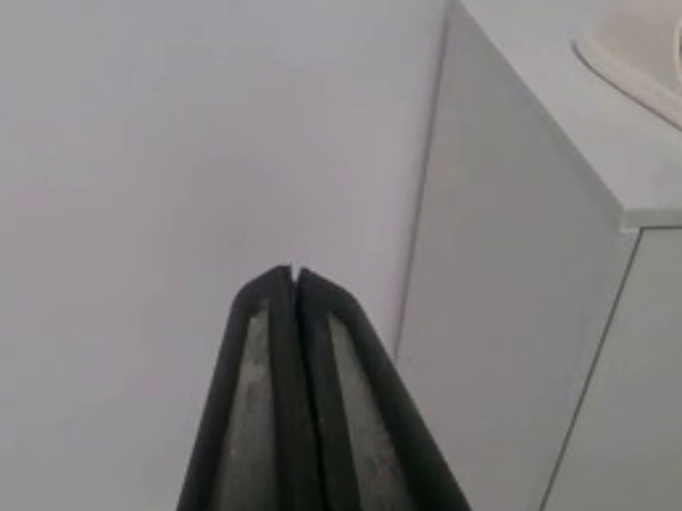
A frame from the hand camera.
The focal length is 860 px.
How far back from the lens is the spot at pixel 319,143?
Around 578 mm.
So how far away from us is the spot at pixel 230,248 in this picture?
Around 608 mm.
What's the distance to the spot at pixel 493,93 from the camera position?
Around 464 mm.
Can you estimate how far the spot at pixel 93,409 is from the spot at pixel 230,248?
Around 182 mm.
